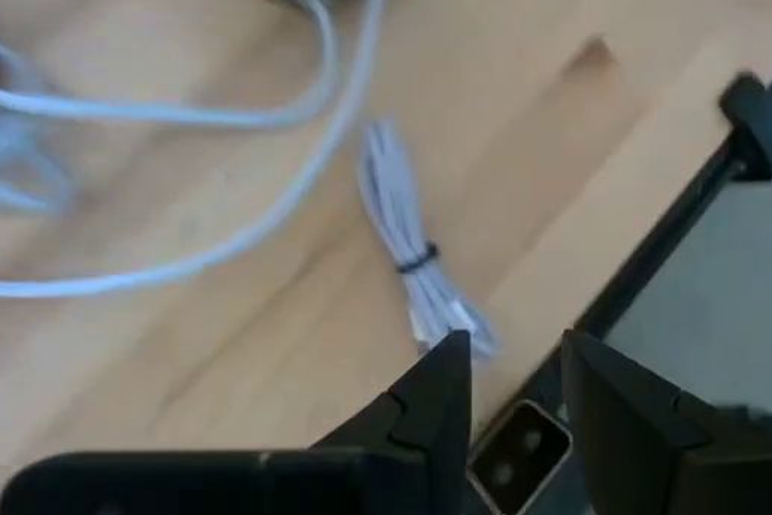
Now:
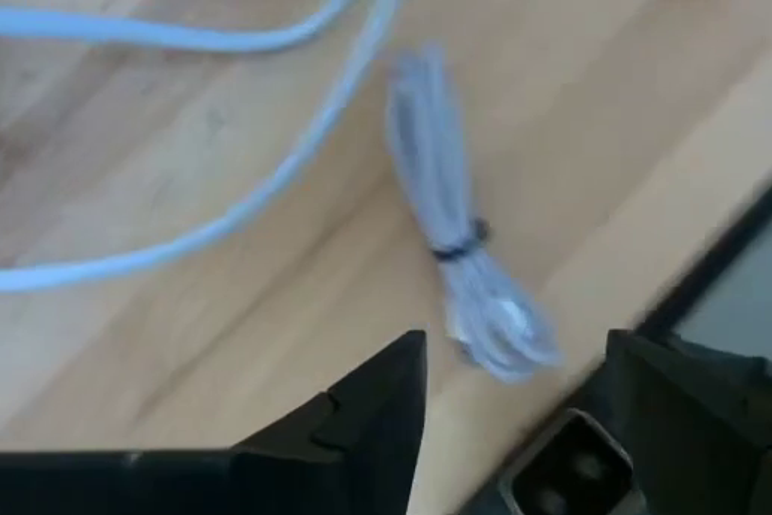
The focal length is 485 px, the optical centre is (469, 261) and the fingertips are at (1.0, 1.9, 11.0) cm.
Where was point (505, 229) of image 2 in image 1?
[450, 249]
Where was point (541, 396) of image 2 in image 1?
[494, 388]
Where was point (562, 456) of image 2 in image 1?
[513, 435]
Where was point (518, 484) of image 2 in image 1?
[479, 465]
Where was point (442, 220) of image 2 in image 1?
[403, 241]
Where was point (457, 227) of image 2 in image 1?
[414, 247]
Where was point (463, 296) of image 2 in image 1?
[421, 302]
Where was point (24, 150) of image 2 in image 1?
[95, 199]
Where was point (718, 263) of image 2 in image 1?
[633, 278]
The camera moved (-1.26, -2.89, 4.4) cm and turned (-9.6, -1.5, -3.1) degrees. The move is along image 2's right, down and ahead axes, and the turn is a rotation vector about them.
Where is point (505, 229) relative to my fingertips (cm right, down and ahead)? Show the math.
Match in image 1: (450, 249)
Lens distortion: small
Without the rotation = (450, 249) rotated by (9.6, 1.5, 3.1) degrees = (465, 166)
Shift in y = 166 - 229 = -63 px
Pixels from centre = 166 - 261 = -95 px
Depth = (focal length × move down - pixels from centre × move ahead) / shift = (485 × (-2.89) - (-95) × 4.4) / (-63) = (-1401.65 - (-418)) / (-63) = -983.65 / (-63) = 15.6 cm
Right of the camera = (x - centre x) × depth / focal length = (505 - 469) × 15.6 / 485 = 1.2 cm
Down from the camera = (y - centre y) × depth / focal length = (229 - 261) × 15.6 / 485 = -1.0 cm
From the fingertips = (right, down, depth) - fingertips = (1.2, -1.0, 15.6) - (1.0, 1.9, 11.0) = (0.2, -2.9, 4.6) cm
If I closed now, would that point be between the fingertips? no
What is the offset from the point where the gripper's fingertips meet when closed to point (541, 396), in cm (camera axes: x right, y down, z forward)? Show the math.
Match in image 1: (494, 388)
Lens distortion: small
Without the rotation = (494, 388) rotated by (9.6, 1.5, 3.1) degrees = (501, 306)
Shift in y = 306 - 396 = -90 px
Pixels from centre = 306 - 261 = 45 px
Depth = (focal length × move down - pixels from centre × move ahead) / shift = (485 × (-2.89) - 45 × 4.4) / (-90) = (-1401.65 - 198) / (-90) = -1599.65 / (-90) = 17.8 cm
Right of the camera = (x - centre x) × depth / focal length = (541 - 469) × 17.8 / 485 = 2.6 cm
Down from the camera = (y - centre y) × depth / focal length = (396 - 261) × 17.8 / 485 = 5.0 cm
From the fingertips = (right, down, depth) - fingertips = (2.6, 5.0, 17.8) - (1.0, 1.9, 11.0) = (1.6, 3.1, 6.8) cm
If I closed now, would that point be between the fingertips? no
